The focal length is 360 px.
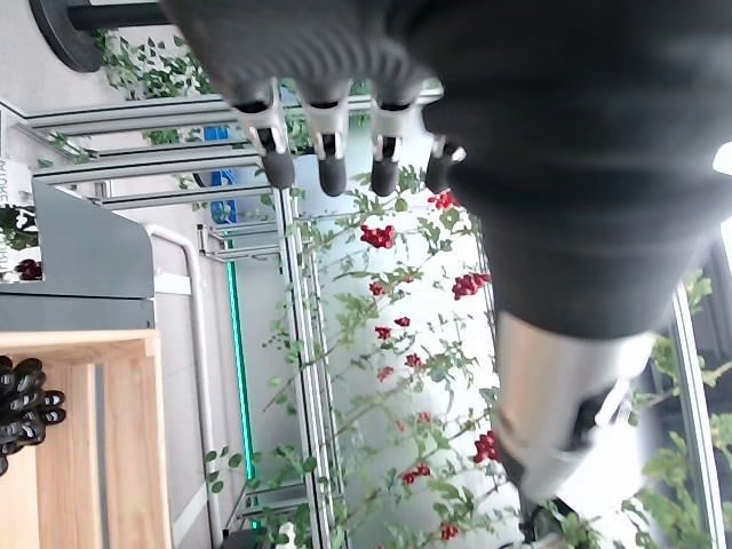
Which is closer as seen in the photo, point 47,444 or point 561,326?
point 561,326

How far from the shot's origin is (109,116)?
42.28 inches

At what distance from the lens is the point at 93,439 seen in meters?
0.341

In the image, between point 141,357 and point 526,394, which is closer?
point 526,394

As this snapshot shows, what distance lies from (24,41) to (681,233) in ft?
5.541

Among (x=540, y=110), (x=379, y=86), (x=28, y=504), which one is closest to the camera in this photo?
(x=540, y=110)

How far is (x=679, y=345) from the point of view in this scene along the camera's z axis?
0.749 meters

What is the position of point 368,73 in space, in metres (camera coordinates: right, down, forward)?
(-0.001, -0.048, 0.078)

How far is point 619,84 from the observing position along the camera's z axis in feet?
0.148

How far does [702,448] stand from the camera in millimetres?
719

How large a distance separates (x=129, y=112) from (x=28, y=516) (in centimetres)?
115.1

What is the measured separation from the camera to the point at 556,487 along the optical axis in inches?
3.28

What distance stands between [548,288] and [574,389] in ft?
0.070

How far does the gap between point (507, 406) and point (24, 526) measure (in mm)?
444

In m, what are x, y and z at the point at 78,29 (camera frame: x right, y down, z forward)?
(-1.086, -0.980, 1.310)

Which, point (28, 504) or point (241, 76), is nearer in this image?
point (241, 76)

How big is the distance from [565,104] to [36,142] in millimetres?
1465

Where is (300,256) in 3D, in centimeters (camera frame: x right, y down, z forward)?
(-17.9, -9.3, 87.1)

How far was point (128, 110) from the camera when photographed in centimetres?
108.3

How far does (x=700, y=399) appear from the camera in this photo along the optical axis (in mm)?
724

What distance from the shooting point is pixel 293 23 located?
6.5 centimetres

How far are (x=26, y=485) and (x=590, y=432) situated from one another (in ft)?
1.491

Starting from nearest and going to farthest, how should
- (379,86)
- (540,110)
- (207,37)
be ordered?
1. (540,110)
2. (207,37)
3. (379,86)
